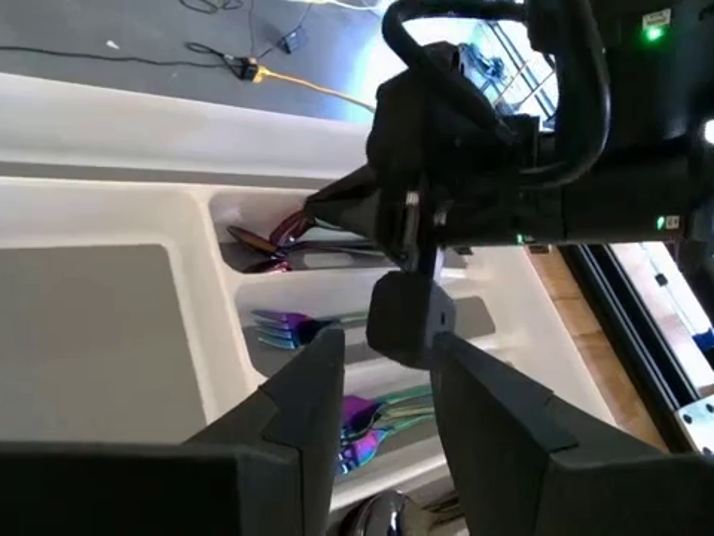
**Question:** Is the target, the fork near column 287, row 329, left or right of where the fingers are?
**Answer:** Going by the photo, left.

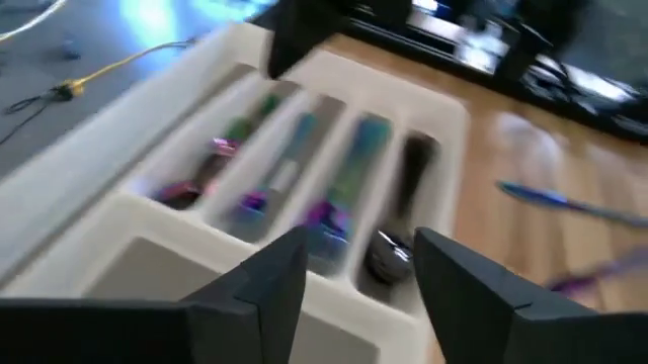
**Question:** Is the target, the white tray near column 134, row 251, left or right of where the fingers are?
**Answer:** Going by the photo, left.

